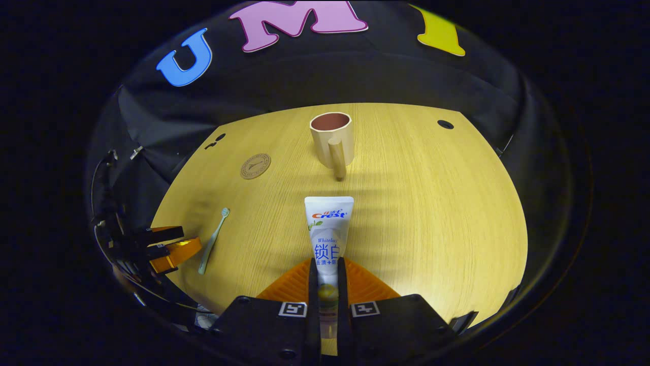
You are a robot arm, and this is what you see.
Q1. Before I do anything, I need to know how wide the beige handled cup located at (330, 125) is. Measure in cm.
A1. 7.2

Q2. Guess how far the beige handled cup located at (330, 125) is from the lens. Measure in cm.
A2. 31.4

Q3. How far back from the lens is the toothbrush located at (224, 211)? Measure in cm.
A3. 31.9

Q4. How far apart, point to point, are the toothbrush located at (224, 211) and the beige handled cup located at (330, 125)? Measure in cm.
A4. 31.9

